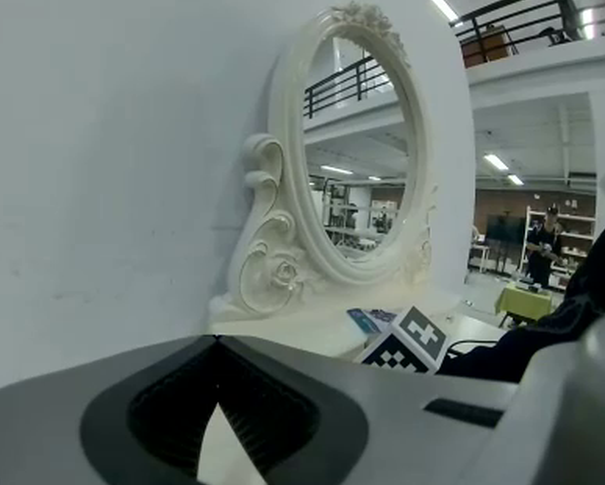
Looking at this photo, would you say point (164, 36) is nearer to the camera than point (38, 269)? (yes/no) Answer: no
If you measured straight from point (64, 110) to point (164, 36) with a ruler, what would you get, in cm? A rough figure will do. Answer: 23 centimeters
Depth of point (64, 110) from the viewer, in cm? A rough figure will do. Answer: 21 centimeters
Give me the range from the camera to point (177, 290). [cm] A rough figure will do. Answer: 38 centimeters
